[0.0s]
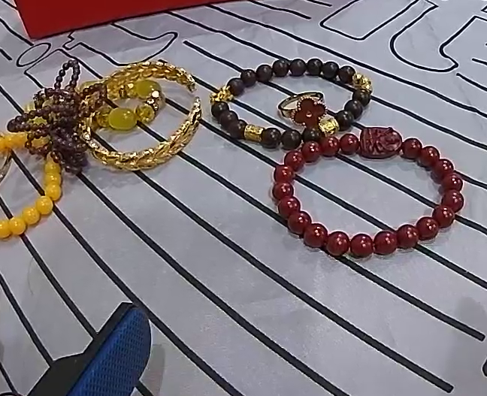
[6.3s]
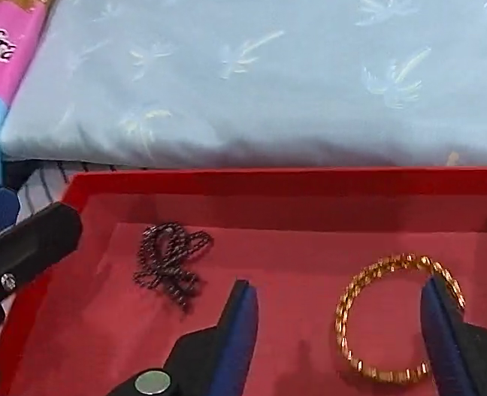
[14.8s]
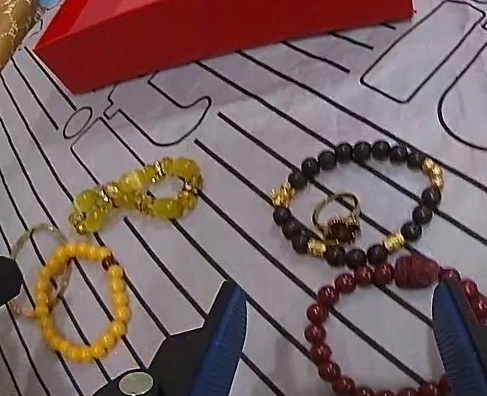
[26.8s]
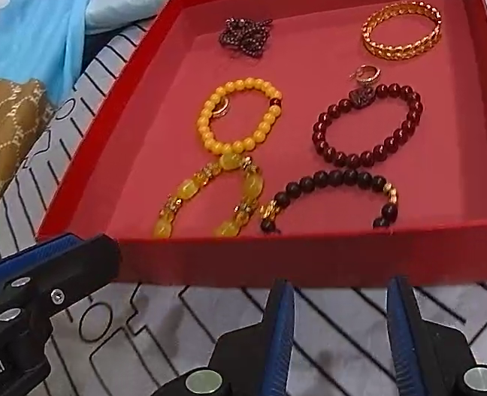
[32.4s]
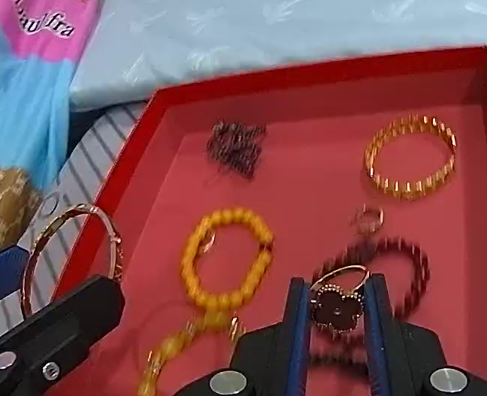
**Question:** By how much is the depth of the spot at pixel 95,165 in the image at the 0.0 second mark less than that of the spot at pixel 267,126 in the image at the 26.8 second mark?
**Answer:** 8.6 centimetres

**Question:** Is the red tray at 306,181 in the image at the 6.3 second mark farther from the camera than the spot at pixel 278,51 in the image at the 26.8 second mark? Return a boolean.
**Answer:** false

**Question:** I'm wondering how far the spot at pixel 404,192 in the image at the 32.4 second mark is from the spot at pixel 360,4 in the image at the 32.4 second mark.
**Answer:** 17.7 centimetres

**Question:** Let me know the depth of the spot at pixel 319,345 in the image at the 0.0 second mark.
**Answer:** 12.9 centimetres

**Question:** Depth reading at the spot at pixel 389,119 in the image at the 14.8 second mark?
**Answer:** 19.9 centimetres

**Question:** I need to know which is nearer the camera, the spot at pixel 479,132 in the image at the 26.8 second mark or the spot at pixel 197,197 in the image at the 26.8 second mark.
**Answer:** the spot at pixel 479,132 in the image at the 26.8 second mark

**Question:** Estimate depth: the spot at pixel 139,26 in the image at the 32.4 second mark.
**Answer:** 45.7 centimetres

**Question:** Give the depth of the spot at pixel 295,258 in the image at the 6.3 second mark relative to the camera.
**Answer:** 22.9 centimetres

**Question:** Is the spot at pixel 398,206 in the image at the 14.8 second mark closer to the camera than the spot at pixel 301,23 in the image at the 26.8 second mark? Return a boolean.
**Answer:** true

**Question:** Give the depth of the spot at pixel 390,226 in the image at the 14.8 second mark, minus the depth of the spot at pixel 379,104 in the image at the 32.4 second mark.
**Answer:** -12.0 centimetres

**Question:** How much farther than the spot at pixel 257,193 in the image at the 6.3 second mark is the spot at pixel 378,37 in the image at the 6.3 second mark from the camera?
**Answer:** 3.6 centimetres

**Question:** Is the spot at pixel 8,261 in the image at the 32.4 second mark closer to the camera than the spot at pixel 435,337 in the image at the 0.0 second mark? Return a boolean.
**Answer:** false

